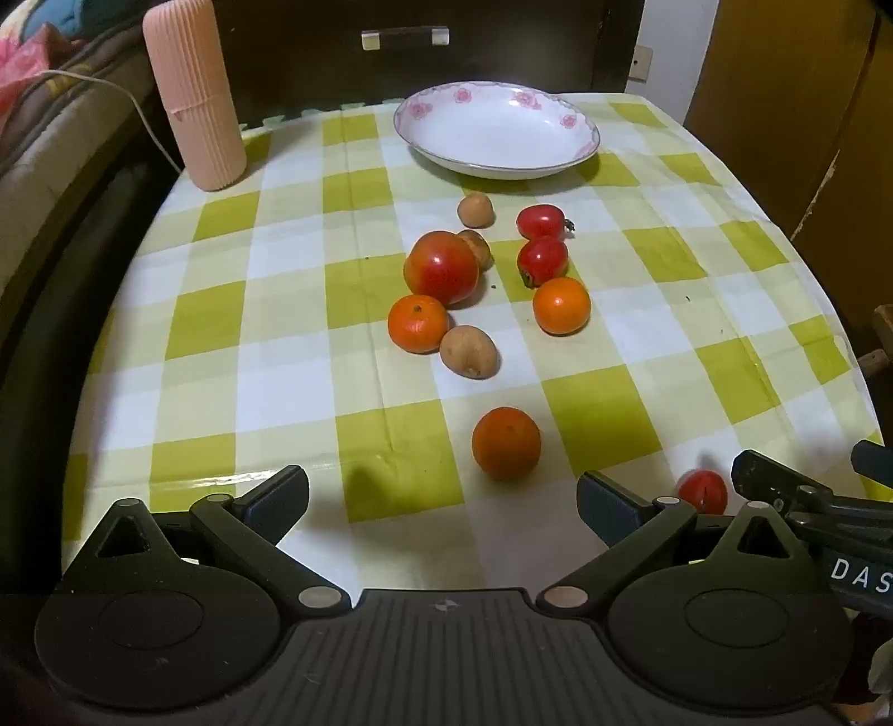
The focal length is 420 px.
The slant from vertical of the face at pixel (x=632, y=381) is 90 deg.
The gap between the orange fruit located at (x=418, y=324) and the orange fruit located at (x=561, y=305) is 2 inches.
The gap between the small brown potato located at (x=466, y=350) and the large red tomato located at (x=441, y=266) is 1 inch.
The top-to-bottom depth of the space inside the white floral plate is 1 inch.
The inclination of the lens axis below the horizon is 58 deg.
